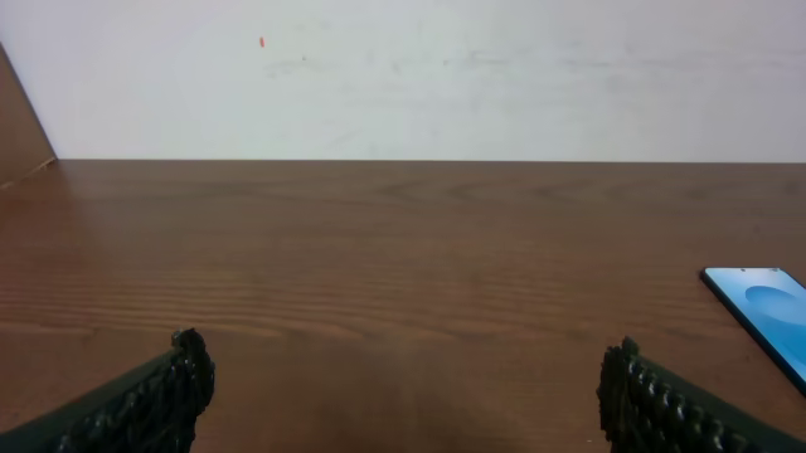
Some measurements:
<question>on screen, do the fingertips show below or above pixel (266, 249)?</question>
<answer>below</answer>
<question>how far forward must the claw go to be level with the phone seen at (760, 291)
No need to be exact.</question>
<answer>9 inches</answer>
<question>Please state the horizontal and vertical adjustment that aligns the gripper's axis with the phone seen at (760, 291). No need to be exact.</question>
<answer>right 12 inches, down 5 inches</answer>
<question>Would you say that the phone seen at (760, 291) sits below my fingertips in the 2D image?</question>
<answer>no</answer>
